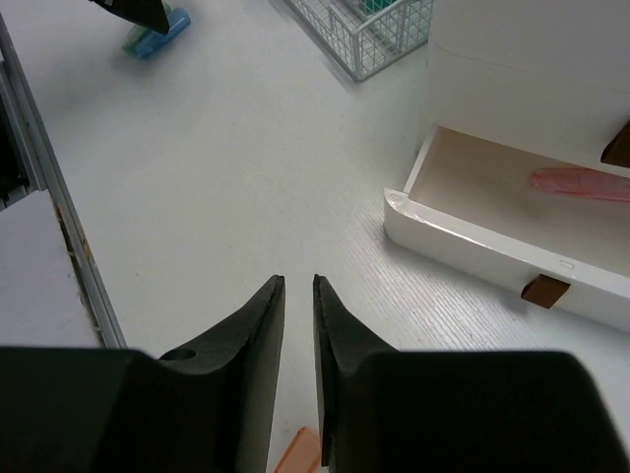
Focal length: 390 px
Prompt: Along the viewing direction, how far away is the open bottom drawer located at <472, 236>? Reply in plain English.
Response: The open bottom drawer located at <472, 236> sits about 272 mm away.

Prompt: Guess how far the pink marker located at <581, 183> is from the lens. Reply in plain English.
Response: 324 mm, roughly.

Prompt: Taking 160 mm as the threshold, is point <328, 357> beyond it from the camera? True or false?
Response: false

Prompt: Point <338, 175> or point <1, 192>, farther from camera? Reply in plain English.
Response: I'd go with point <1, 192>.

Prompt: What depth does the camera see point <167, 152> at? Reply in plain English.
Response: The depth is 436 mm.

